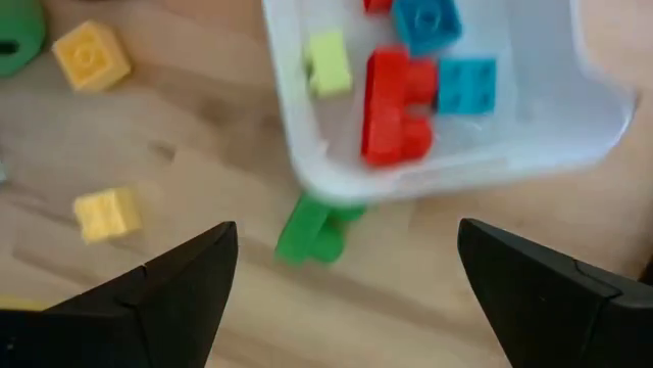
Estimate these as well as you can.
Query: A person stands opposite the camera, facing it. Is 'reach left from the blue brick at column 427, row 19' the right advice for getting the small green brick at column 328, row 60?
Result: No.
Query: Trimming a strip off just one side edge, which side, right or left, would you crop to cut out the blue brick at column 427, row 19 but keep the small green brick at column 328, row 60?
Result: Right.
Query: After mirroring the image top-to-bottom, is the white bin at column 556, row 126 on the left or right side?
Result: Right.
